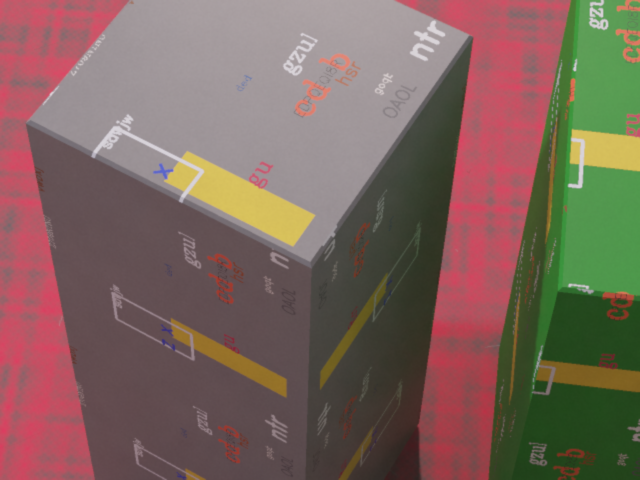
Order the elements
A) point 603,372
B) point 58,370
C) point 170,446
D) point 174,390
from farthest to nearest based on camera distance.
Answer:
point 58,370, point 170,446, point 174,390, point 603,372

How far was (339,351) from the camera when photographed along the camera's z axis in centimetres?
42.7

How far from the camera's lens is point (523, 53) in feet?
2.117

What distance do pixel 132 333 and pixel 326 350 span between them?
56 millimetres

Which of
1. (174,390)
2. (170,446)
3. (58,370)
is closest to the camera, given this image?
(174,390)

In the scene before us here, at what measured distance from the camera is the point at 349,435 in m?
0.480

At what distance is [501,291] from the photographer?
591 mm

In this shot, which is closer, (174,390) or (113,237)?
(113,237)

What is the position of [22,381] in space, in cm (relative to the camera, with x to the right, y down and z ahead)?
(-9.3, 4.4, 57.0)

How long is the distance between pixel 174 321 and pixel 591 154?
0.345 feet

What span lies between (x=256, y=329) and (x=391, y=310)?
0.195 feet

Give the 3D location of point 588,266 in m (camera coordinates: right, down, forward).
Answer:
(0.056, 0.005, 0.378)

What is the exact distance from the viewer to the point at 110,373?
18.56 inches

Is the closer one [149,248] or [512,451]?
[149,248]

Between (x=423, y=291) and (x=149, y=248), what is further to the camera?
(x=423, y=291)

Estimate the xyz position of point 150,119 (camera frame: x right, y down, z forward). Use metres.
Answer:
(-0.036, -0.026, 0.392)

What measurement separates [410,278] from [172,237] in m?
0.086

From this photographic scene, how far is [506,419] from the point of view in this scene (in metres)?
0.498

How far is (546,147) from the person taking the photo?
1.519 ft

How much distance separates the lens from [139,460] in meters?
0.508

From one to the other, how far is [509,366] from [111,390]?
113 millimetres

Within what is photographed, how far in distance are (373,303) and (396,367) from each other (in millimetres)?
62

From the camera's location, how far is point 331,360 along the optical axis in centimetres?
42.4
